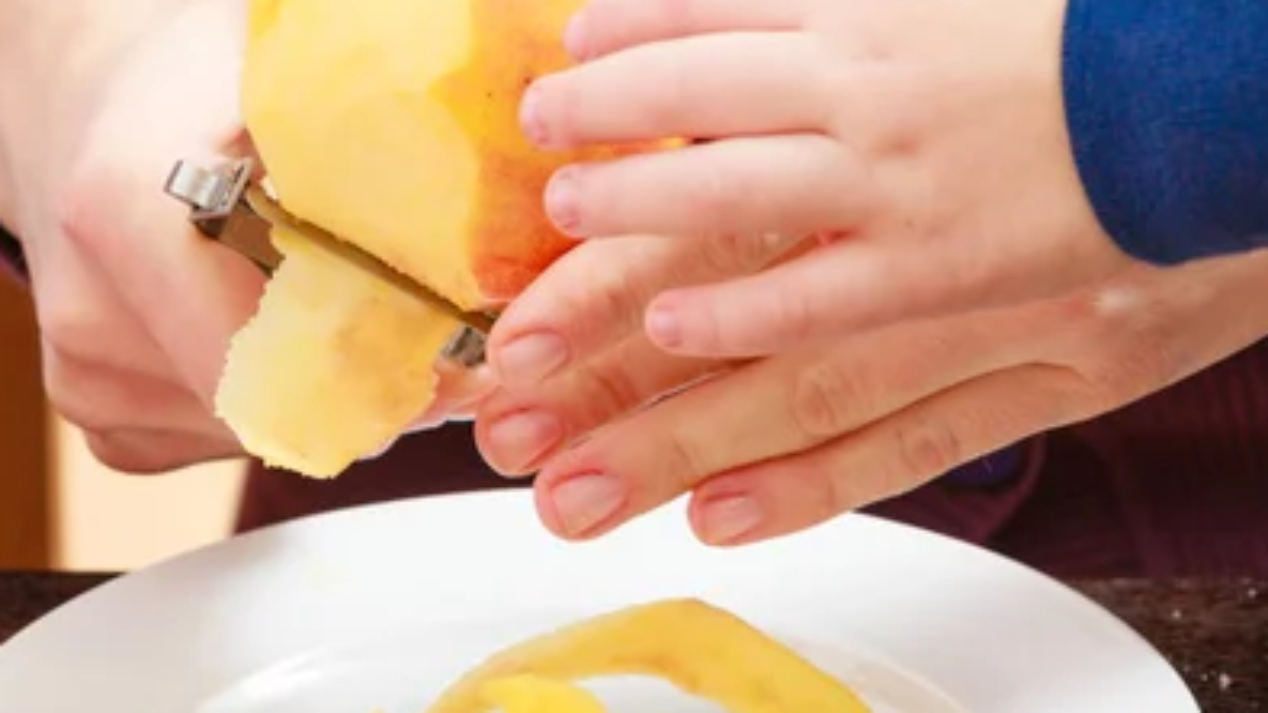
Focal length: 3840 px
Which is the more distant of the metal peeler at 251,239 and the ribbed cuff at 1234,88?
metal peeler
